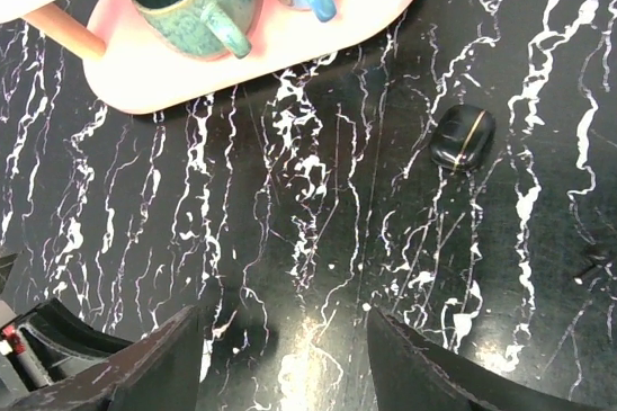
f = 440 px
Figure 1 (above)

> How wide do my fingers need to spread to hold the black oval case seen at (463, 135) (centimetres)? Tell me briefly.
Maybe 4.5 centimeters.
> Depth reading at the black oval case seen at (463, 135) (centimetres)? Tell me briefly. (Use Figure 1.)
35.6 centimeters, roughly.
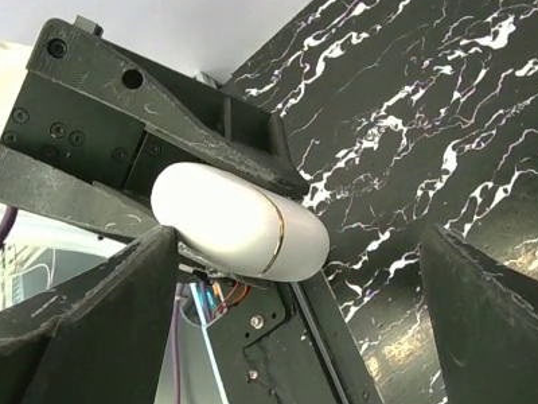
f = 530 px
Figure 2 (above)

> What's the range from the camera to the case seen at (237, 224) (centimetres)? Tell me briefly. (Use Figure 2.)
The depth is 14.1 centimeters.
